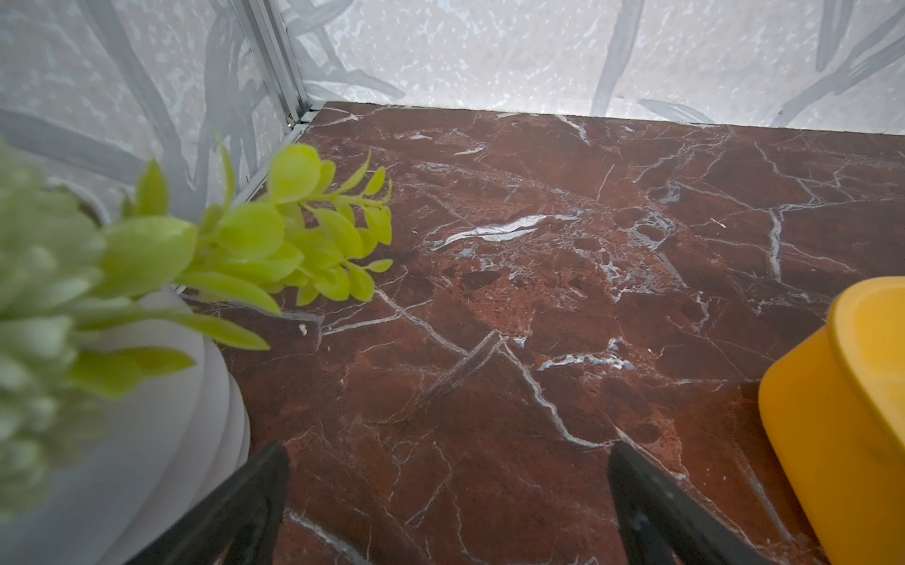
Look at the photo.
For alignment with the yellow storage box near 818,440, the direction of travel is right.
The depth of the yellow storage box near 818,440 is 13 centimeters.
